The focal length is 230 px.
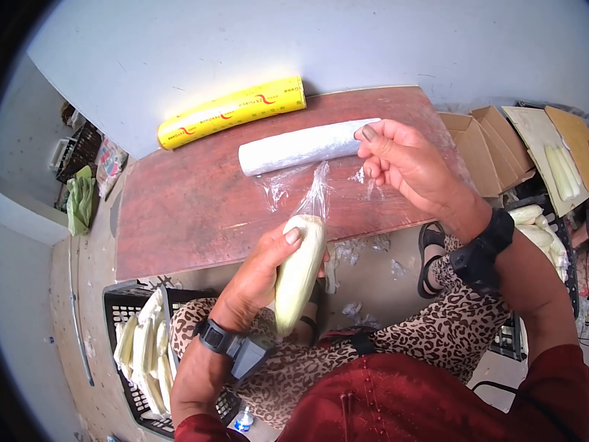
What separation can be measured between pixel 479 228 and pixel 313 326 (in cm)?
52.1

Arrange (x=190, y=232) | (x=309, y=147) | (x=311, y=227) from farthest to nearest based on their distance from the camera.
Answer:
(x=190, y=232) → (x=309, y=147) → (x=311, y=227)

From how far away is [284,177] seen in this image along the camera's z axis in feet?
1.472

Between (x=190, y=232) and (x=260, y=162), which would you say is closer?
(x=260, y=162)

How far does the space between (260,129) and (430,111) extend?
0.447 m

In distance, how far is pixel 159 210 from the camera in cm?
53.1

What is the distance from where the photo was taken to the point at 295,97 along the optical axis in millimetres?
470

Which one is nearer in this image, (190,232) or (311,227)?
(311,227)

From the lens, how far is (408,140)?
0.672 ft

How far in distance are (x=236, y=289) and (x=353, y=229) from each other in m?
0.251

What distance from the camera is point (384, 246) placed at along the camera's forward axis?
661 millimetres

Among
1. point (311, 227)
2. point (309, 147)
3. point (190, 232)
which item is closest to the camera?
point (311, 227)

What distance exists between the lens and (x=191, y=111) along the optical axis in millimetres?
496

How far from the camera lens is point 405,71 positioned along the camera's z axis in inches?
19.06

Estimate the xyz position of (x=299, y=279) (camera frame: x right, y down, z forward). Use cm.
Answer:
(0.5, 6.6, 24.7)

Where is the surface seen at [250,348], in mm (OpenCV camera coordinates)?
(-57, 150, 237)

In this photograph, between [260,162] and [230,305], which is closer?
[230,305]

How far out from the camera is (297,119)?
1.731 ft

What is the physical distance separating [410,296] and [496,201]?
1.653 ft

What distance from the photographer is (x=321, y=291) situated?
0.659m

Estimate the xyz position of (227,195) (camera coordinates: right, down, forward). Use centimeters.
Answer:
(-15.3, -5.8, 49.4)

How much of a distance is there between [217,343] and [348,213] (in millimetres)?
320

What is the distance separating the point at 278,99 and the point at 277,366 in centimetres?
54.3
